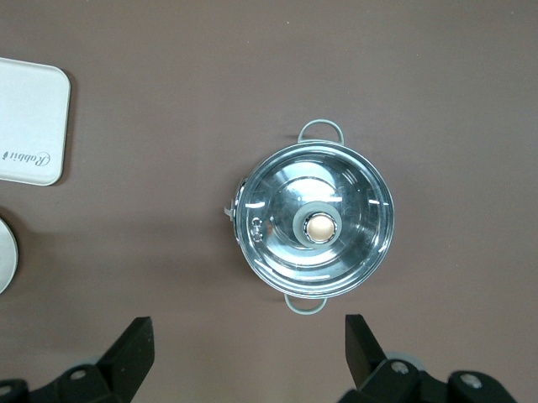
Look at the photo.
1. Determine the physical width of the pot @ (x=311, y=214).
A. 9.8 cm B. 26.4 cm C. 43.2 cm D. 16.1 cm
B.
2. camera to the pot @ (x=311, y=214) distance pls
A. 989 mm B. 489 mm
B.
